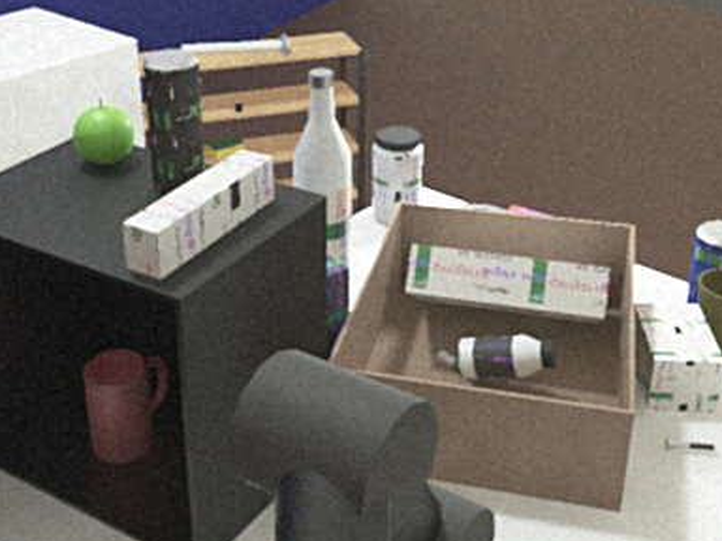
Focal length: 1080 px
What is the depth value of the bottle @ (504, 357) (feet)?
4.1 feet
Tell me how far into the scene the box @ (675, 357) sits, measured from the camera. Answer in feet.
4.1 feet
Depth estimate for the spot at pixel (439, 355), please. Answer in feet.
4.3 feet
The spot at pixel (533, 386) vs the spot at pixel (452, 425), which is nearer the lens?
the spot at pixel (452, 425)
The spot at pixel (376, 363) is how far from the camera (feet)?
4.4 feet
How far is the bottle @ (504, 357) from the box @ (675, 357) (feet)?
0.6 feet
